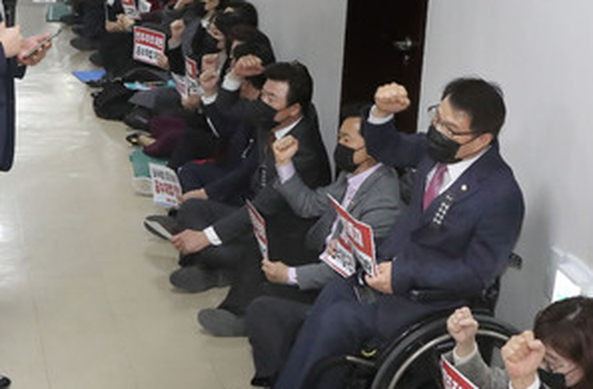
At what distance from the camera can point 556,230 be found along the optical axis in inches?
166

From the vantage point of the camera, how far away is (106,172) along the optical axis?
7.29 meters

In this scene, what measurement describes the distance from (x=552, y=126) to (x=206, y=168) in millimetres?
2467

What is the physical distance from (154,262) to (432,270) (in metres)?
2.18

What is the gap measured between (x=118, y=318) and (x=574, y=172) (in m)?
2.11

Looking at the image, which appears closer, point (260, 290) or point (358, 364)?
point (358, 364)

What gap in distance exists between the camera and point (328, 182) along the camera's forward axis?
17.7 feet

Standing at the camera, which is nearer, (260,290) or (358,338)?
(358,338)

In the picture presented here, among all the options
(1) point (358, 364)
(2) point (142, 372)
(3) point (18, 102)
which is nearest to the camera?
(1) point (358, 364)

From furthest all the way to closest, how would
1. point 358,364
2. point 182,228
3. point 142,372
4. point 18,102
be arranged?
point 18,102 → point 182,228 → point 142,372 → point 358,364

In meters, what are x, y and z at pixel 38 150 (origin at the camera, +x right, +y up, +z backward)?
(-1.52, 0.26, -7.65)

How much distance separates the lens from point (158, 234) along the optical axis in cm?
624

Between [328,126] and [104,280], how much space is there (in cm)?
147

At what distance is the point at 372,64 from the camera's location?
615 cm

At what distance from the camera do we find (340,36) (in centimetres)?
625

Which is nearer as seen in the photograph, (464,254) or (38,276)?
(464,254)

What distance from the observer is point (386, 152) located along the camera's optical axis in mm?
4599

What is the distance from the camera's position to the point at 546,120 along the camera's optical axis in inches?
168

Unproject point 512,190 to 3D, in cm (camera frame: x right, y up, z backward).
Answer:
(66, 1, -403)

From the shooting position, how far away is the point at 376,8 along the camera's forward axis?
241 inches

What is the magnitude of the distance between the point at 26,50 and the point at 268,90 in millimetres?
1352

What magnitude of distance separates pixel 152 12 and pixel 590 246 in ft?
17.2

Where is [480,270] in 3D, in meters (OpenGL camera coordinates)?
(0.56, -0.23, -4.02)
